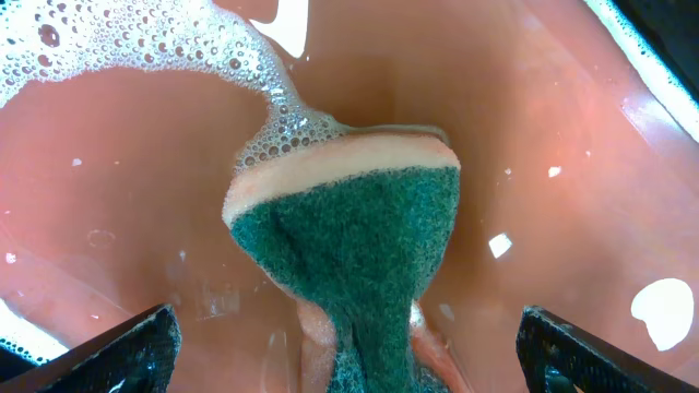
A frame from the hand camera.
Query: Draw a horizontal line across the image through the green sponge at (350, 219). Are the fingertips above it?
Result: no
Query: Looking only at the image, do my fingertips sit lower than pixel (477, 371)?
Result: no
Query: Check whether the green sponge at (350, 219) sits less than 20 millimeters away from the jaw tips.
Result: no
